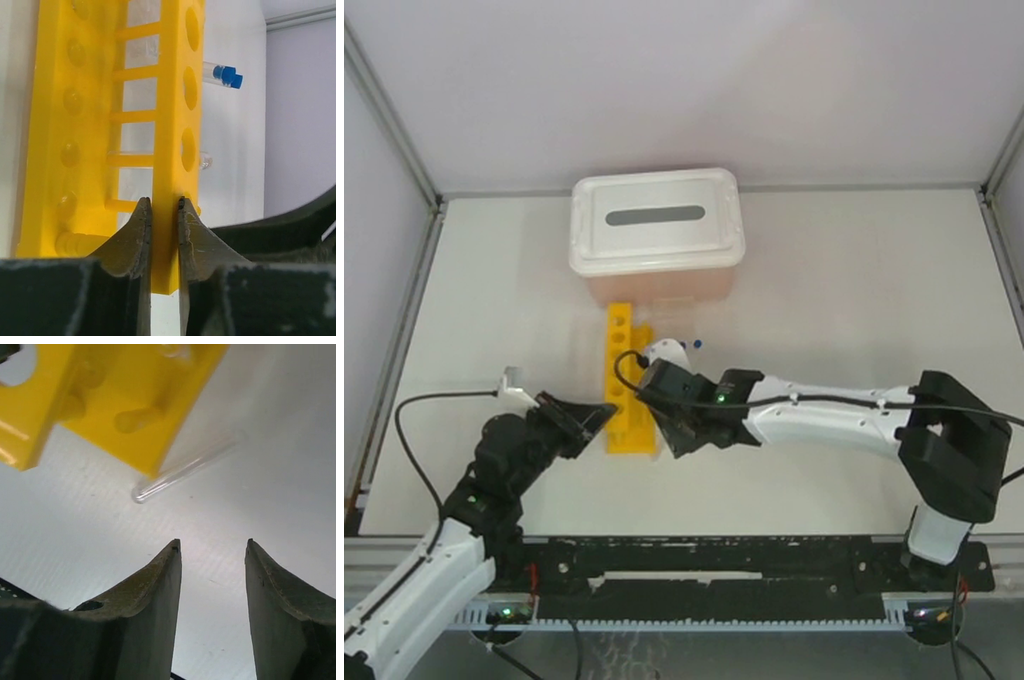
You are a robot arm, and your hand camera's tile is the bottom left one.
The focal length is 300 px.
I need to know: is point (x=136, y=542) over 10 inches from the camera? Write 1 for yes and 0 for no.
0
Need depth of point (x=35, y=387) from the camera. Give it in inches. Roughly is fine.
Around 4 inches.
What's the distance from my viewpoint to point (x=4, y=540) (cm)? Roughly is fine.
Around 24 centimetres.
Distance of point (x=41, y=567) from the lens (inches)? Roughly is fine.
Around 9 inches.
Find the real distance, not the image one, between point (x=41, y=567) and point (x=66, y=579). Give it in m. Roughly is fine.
Around 0.02 metres.
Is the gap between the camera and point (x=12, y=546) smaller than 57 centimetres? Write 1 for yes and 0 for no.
1
